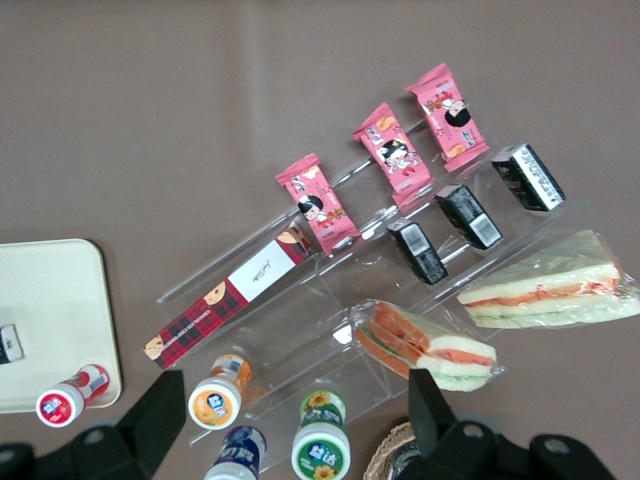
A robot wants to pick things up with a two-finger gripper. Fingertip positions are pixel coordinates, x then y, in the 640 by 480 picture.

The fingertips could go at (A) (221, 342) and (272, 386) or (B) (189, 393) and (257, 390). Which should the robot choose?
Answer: B

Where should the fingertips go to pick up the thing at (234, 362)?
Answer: [[192, 377], [249, 408]]

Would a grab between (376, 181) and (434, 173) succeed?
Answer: No

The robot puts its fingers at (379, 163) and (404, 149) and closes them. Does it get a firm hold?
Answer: No

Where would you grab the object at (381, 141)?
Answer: [[370, 171], [414, 141]]

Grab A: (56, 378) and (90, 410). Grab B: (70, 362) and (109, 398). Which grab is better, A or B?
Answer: A

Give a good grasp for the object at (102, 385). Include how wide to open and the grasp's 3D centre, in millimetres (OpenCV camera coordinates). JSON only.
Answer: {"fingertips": [[53, 376], [88, 416]], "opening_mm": 75, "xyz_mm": [-364, 225, 548]}

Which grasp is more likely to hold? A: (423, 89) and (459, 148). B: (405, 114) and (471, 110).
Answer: B

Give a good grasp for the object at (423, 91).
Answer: [[413, 137], [471, 104]]

